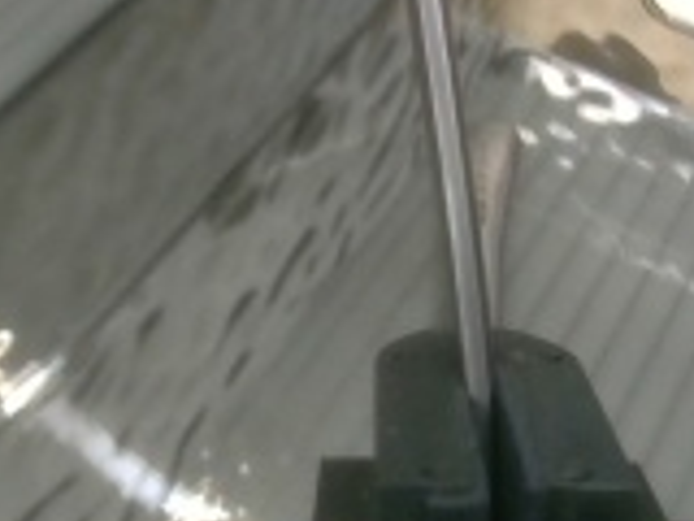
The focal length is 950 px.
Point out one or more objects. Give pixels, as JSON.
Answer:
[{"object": "thin metal rod", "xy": [440, 106]}]

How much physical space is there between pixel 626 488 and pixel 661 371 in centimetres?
17.0

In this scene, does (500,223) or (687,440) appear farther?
(500,223)

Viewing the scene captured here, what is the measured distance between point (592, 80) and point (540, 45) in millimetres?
19

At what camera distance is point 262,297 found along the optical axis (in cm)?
20.5

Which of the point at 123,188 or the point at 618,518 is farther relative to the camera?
the point at 123,188

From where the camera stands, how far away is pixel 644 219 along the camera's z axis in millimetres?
258

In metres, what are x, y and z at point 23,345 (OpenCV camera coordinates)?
(-0.071, 0.019, 0.211)

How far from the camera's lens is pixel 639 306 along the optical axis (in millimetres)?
242

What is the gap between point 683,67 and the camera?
0.268 m

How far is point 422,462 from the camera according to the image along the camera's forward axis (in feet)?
0.254

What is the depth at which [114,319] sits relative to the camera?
0.153m

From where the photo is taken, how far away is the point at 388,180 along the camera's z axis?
24.3 cm

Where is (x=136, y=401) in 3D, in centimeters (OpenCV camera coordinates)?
(-3.8, 2.6, 17.2)

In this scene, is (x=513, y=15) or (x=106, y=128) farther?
(x=513, y=15)

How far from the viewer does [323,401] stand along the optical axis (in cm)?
22.4

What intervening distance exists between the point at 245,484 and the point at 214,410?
0.74 inches

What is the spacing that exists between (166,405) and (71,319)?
0.168ft
